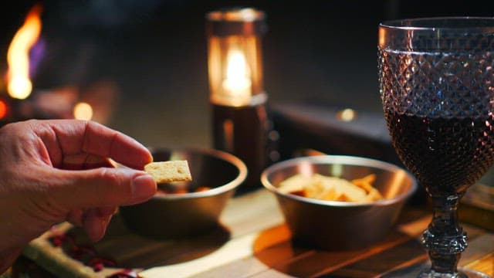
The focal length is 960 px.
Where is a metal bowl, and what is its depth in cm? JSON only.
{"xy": [341, 214], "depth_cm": 69.6}
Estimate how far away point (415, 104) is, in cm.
61.5
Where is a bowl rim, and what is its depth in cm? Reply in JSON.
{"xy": [338, 161], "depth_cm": 79.8}
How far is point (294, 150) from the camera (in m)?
0.924
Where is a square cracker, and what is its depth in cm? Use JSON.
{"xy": [169, 171], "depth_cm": 64.1}
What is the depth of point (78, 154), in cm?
68.7
